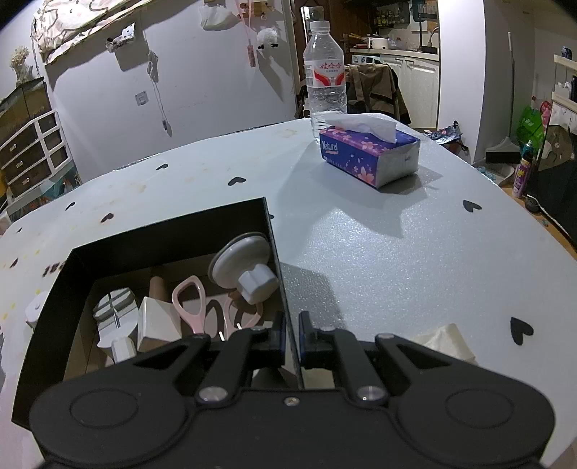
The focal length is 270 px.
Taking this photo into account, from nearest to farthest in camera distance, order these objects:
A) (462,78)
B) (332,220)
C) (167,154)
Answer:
(332,220)
(167,154)
(462,78)

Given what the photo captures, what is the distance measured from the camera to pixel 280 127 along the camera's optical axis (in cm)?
54.5

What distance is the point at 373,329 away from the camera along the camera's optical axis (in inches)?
7.12

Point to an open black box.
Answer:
(267, 216)

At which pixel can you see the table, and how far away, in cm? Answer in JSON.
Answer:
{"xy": [396, 252], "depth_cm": 23.4}

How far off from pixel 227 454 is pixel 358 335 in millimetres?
155

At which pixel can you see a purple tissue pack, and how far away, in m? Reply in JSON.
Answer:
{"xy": [367, 154], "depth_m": 0.295}

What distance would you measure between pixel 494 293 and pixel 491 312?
0.022 m

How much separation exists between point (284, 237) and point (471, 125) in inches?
62.50

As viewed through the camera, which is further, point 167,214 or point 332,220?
point 167,214

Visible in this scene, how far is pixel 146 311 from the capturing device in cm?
17.0

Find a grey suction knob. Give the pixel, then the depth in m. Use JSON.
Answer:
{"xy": [249, 267], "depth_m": 0.193}

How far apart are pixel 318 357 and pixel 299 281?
5.39 inches

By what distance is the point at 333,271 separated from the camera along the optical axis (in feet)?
0.746

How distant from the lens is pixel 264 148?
0.459 metres

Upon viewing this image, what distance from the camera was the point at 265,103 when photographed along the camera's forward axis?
1022mm

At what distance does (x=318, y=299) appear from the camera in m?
0.207

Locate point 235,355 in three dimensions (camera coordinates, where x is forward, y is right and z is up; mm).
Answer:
(71, -17, -30)

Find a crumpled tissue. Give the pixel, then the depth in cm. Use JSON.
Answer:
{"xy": [447, 342], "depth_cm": 15.4}

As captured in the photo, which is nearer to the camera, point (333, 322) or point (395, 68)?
point (333, 322)

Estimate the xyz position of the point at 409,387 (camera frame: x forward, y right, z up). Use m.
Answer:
(0.054, 0.028, -0.033)

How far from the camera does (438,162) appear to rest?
14.26 inches

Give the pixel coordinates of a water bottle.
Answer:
(324,72)
